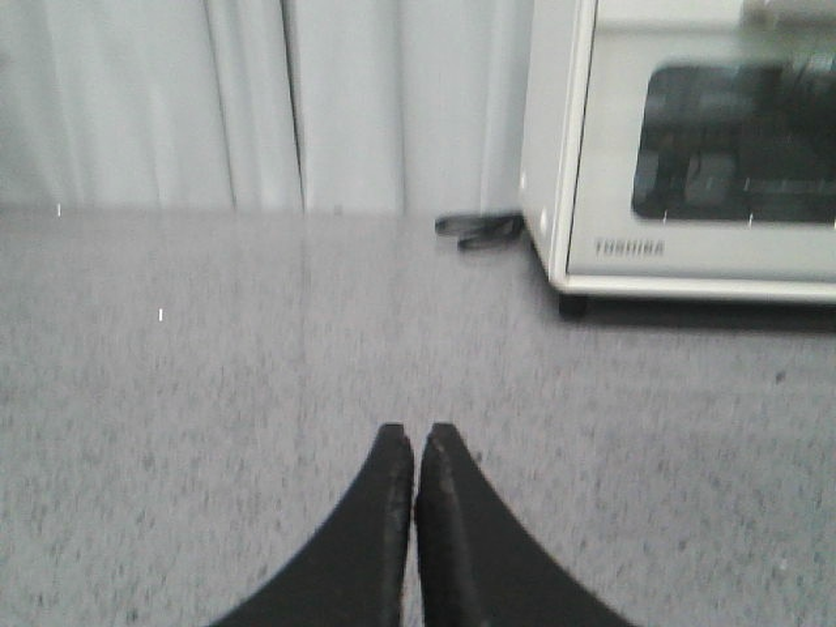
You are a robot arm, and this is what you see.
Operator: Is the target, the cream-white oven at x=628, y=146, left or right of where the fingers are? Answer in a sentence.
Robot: To center on the cream-white oven at x=628, y=146, the arm must translate right.
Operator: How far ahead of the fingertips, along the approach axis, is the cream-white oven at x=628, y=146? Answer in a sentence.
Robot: The forward distance from the fingertips along the gripper's pointing direction to the cream-white oven at x=628, y=146 is 273 millimeters.
